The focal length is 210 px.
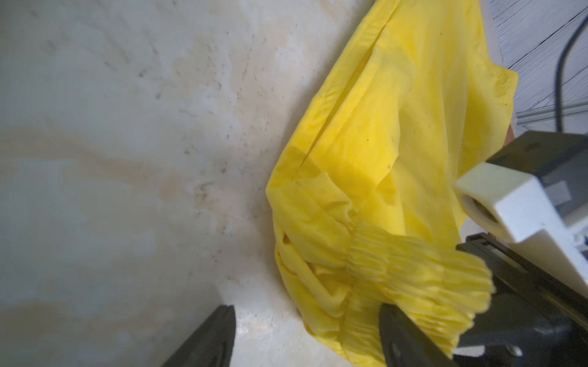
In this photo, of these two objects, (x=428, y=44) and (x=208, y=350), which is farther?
(x=428, y=44)

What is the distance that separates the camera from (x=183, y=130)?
3.42 inches

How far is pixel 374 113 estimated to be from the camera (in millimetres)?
140

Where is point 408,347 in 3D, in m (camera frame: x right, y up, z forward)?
(0.038, -0.050, 0.069)

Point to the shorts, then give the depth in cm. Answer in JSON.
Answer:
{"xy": [397, 127], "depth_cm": 15.6}

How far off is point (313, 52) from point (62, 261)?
5.86 inches

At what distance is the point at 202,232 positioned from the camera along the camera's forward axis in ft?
0.30

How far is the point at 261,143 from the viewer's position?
0.11m

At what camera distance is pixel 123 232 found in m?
0.08

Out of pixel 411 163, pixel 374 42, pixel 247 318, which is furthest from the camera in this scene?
pixel 411 163

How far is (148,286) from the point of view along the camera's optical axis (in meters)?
0.08

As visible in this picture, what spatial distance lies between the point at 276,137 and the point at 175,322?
93 millimetres

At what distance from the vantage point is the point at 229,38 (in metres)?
0.10

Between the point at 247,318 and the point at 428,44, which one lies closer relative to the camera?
the point at 247,318

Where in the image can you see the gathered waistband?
(413, 273)

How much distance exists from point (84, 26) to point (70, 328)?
9.4cm

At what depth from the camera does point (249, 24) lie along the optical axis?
0.340 feet

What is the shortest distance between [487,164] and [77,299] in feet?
0.58

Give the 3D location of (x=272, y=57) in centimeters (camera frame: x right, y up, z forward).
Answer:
(-1.3, 6.7, 11.2)
